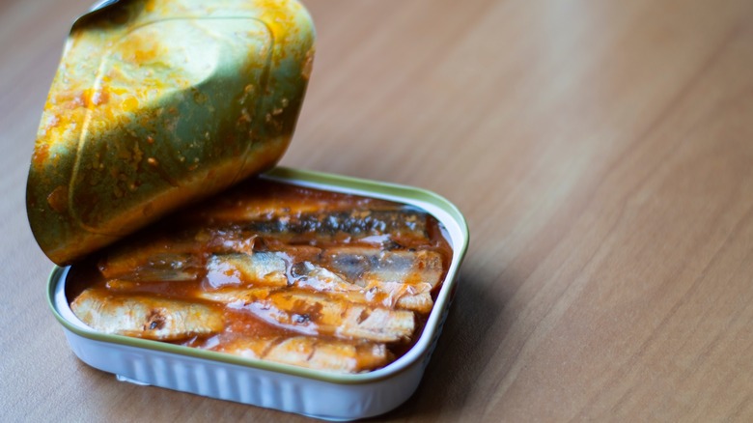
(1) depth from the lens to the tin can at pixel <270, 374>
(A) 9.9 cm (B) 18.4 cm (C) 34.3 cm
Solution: (C) 34.3 cm
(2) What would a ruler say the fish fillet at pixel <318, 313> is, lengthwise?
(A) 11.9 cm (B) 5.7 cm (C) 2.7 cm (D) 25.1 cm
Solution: (B) 5.7 cm
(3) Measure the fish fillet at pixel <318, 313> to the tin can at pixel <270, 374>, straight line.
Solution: 2.5 cm
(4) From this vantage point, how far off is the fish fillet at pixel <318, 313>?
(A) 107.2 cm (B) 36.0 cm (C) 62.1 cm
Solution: (B) 36.0 cm
